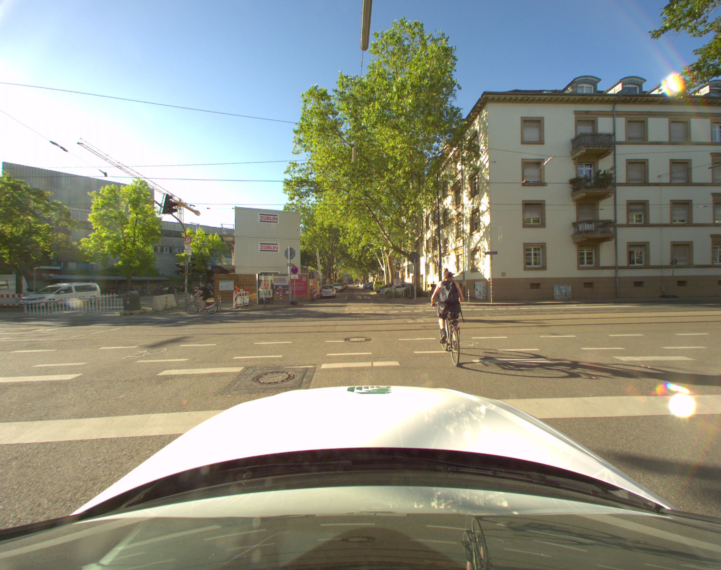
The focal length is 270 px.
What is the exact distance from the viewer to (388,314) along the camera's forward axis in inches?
534

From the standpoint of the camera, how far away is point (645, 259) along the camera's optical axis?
21.0 meters

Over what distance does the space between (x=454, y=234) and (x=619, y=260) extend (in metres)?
12.7

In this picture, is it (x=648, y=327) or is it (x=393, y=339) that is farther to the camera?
(x=648, y=327)

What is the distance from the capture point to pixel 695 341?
266 inches

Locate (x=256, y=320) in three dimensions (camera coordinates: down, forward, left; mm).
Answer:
(1665, 12383, 5030)

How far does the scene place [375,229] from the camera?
3686 cm

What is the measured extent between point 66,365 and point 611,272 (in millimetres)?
29207

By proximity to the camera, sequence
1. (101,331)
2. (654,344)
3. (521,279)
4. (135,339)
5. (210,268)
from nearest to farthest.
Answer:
(654,344) → (135,339) → (101,331) → (521,279) → (210,268)

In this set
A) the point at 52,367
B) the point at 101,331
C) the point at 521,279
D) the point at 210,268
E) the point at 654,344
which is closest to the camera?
the point at 52,367

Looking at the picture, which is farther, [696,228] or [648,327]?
[696,228]

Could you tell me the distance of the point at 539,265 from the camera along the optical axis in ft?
67.4

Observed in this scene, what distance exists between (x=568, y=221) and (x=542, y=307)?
940 cm

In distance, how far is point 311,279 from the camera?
2811 centimetres

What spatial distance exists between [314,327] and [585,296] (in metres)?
21.5

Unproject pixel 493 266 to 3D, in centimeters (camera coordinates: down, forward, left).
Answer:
(-127, 2019, -958)

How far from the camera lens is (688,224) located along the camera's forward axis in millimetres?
20821

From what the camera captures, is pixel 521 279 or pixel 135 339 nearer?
pixel 135 339

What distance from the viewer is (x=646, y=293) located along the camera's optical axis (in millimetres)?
20710

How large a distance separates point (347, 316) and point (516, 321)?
7255mm

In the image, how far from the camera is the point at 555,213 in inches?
804

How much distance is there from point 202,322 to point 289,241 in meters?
16.1

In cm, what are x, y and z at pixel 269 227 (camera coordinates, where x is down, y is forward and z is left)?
(-540, 2641, 937)
